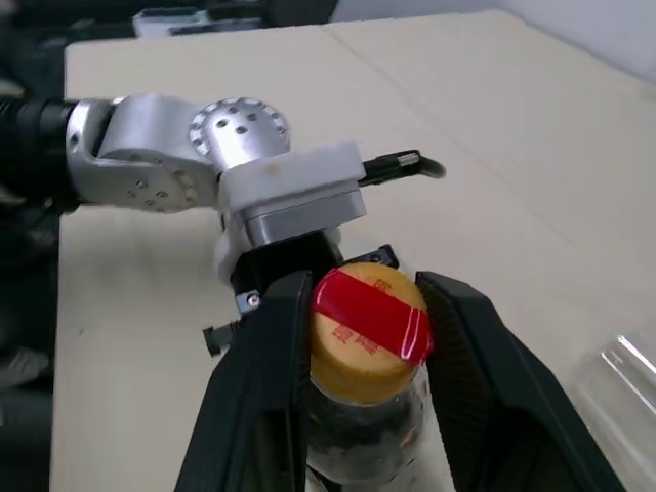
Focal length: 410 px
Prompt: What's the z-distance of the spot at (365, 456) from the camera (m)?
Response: Depth: 0.111 meters.

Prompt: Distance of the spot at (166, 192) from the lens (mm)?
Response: Close to 224 millimeters.

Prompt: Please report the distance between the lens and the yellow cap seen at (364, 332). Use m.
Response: 0.081 meters from the camera.

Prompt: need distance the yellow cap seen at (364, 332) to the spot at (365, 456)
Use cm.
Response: 5.1 centimeters or so.

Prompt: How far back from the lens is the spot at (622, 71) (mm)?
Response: The depth is 598 millimeters.

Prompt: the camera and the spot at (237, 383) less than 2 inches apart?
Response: No.

